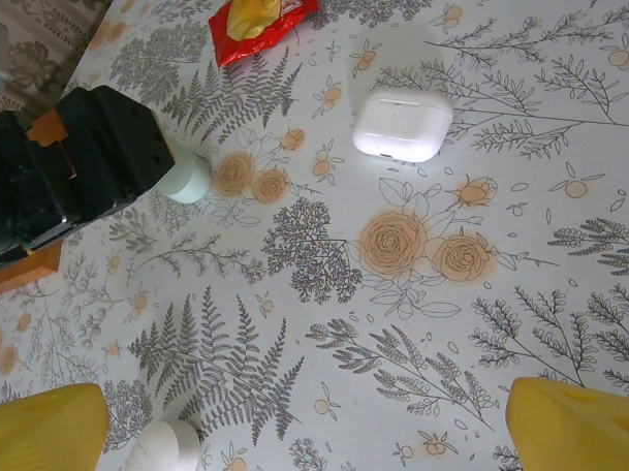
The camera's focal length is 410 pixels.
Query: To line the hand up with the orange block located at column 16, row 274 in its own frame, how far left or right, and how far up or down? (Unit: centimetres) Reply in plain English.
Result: The in-plane displacement from the gripper axis to the orange block located at column 16, row 274 amounts to 29.2 centimeters left and 12.6 centimeters down.
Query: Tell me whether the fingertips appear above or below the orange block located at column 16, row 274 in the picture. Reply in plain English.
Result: The fingertips appear below the orange block located at column 16, row 274 in the picture.
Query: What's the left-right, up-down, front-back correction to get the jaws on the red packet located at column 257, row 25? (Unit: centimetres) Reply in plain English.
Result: The gripper-frame move from the fingertips to the red packet located at column 257, row 25 is 3.7 centimeters left, 9.9 centimeters up and 32.2 centimeters forward.
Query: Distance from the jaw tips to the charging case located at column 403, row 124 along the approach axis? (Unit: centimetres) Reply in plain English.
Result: Projected onto the approach axis, the distance from the fingertips to the charging case located at column 403, row 124 comes to 17.8 centimeters.
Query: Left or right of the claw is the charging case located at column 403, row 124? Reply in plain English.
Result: To bring the tool in line with the charging case located at column 403, row 124, nudge it right.
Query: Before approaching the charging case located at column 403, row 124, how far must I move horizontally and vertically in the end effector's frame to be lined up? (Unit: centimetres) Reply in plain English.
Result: In the gripper's frame, pointing the fingers straight at the charging case located at column 403, row 124 calls for a shift of 6.0 centimeters right and 3.7 centimeters up.
